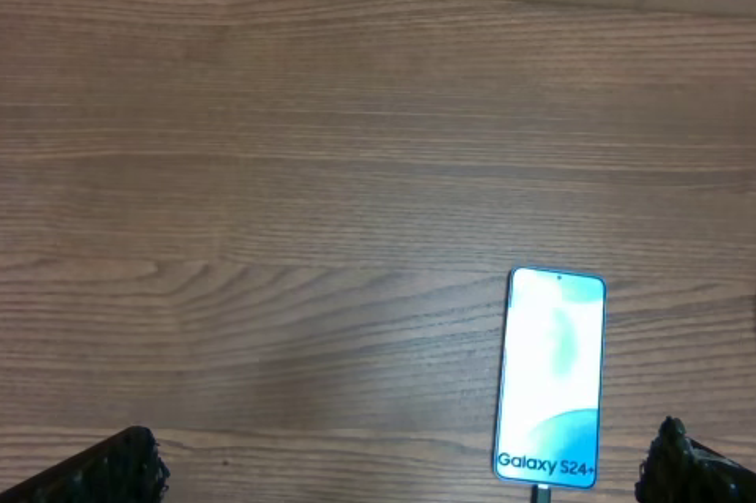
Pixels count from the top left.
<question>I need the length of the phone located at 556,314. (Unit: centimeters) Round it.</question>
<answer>Around 16 centimetres long.</answer>
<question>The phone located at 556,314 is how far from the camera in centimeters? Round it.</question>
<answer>Somewhere near 39 centimetres.</answer>
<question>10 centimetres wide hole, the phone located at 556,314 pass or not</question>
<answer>yes</answer>
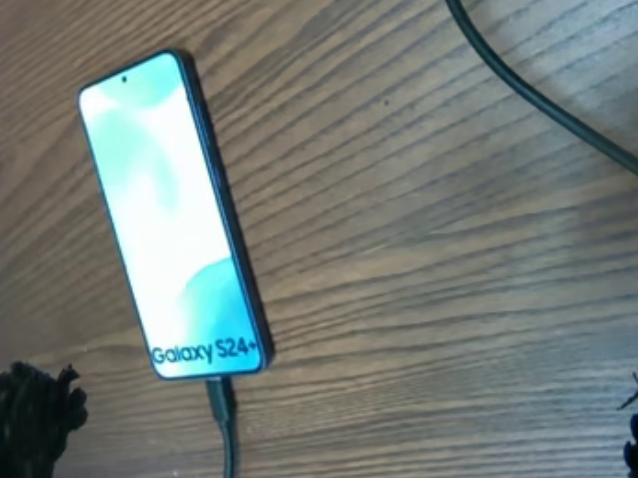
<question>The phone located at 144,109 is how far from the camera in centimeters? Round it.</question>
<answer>Somewhere near 29 centimetres.</answer>
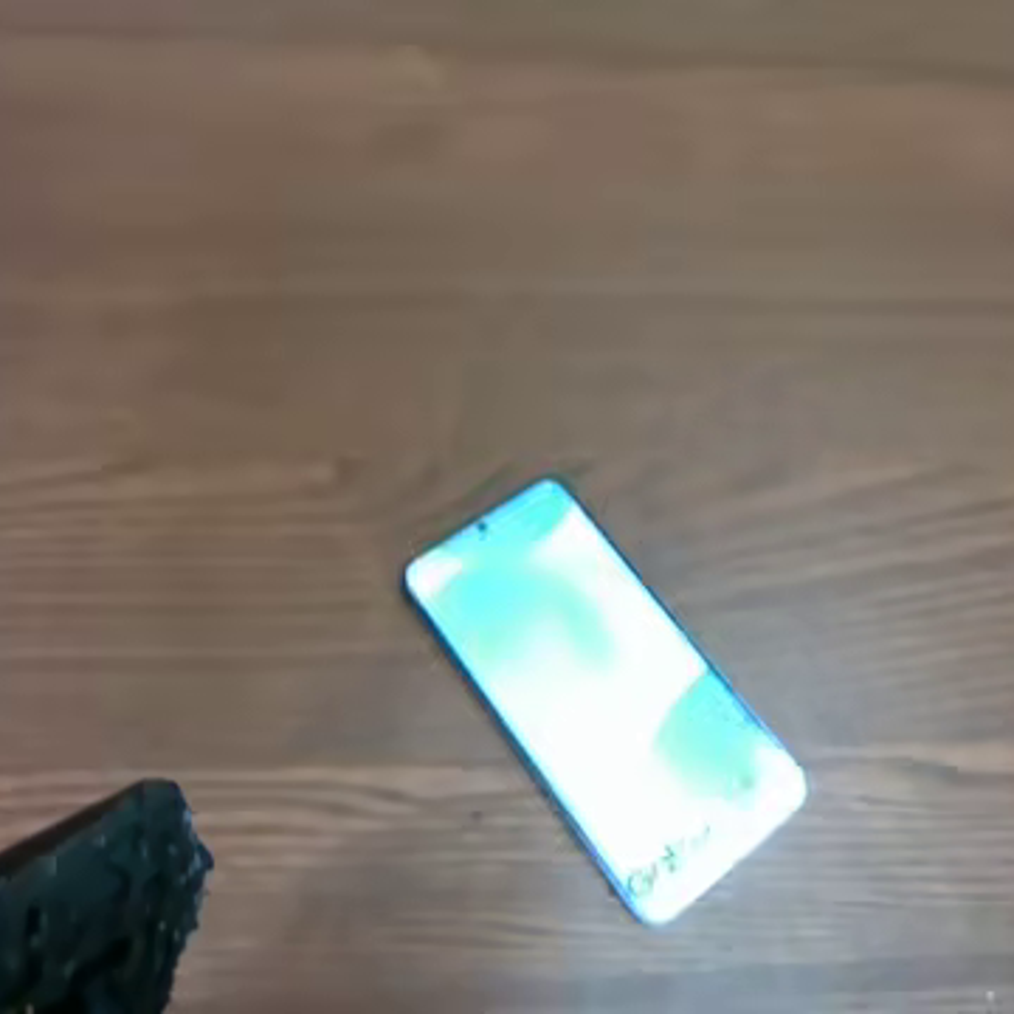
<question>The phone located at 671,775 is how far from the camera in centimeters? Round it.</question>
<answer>Somewhere near 32 centimetres.</answer>
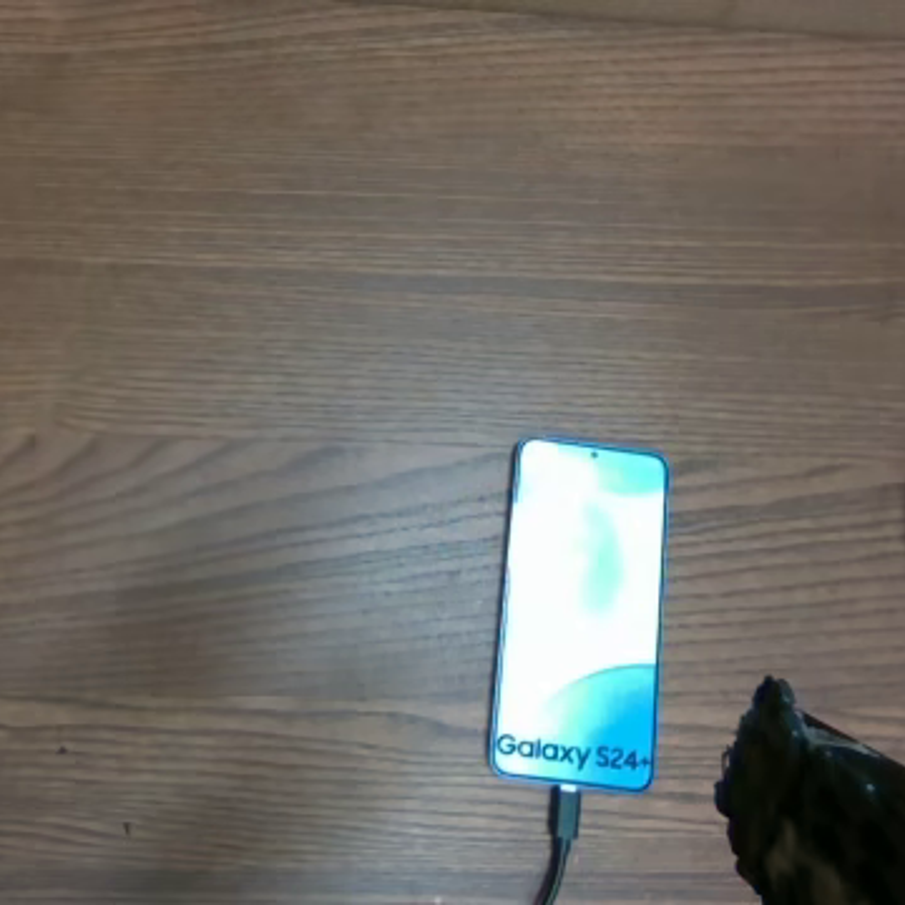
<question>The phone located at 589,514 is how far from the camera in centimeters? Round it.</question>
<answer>Somewhere near 39 centimetres.</answer>
